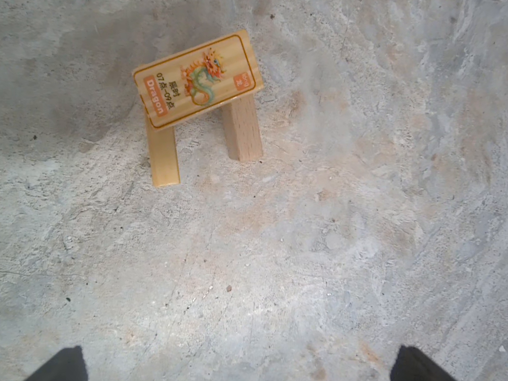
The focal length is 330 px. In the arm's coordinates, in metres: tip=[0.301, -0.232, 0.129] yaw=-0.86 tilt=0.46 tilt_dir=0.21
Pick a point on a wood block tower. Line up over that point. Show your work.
Wood block tower: pixel (198, 85)
Spot straight below the gripper: (191, 246)
Offset right in the image ≈ -0.001 m
Offset up in the image ≈ 0.086 m
Image right, in the arm's axes = (cos(yaw), sin(yaw)) = (cos(-0.86), sin(-0.86)) = (0.652, -0.758)
Image up, in the arm's axes = (-sin(yaw), cos(yaw)) = (0.758, 0.652)
Move = offset right · image right + offset up · image up = -0.001 · (0.652, -0.758) + 0.086 · (0.758, 0.652) = (0.065, 0.057) m
Target = tip + move = (0.301, -0.232) + (0.065, 0.057) = (0.366, -0.175) m
Distance to move = √(0.065² + 0.057²) = 0.086 m
Already lined up (within 0.02 m)? 0.086 ≥ 0.02, so no
